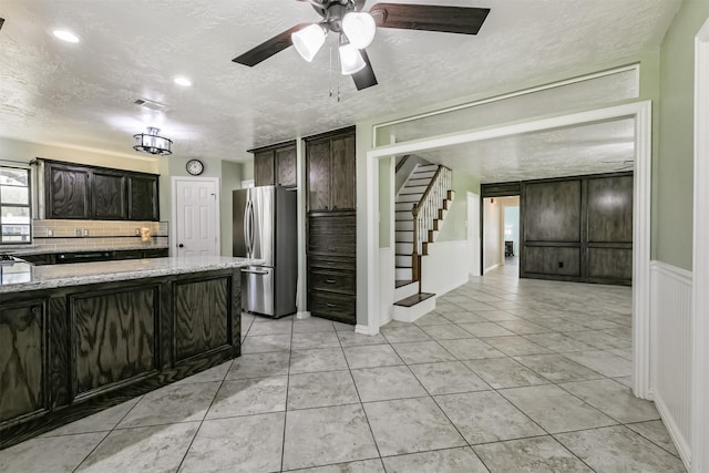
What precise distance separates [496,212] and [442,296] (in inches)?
216

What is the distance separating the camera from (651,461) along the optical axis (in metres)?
1.63

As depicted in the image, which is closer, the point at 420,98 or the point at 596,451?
the point at 596,451

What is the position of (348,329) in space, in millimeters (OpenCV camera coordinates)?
(-74, 1132, 3814)

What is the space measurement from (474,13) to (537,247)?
7340mm

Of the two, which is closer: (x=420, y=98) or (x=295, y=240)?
(x=420, y=98)

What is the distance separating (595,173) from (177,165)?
27.7 feet

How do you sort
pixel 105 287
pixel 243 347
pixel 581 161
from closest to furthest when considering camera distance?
pixel 105 287, pixel 243 347, pixel 581 161

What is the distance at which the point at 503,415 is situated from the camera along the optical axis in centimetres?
203

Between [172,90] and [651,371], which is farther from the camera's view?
[172,90]

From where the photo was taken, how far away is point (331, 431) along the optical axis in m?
1.88

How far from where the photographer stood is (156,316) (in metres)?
2.39

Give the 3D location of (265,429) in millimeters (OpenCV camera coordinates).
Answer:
(-541, 1169, 1902)

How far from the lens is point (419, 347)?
10.6 feet

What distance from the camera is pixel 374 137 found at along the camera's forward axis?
3654mm

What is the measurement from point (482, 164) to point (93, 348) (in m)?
6.16

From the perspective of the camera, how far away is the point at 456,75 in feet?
8.55

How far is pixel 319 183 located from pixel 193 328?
7.70ft

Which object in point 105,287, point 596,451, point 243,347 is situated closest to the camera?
point 596,451

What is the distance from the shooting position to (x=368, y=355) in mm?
3045

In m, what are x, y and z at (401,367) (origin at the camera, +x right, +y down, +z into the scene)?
(0.42, 1.15, 2.77)

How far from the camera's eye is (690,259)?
1631 millimetres

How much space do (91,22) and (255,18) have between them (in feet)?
3.34
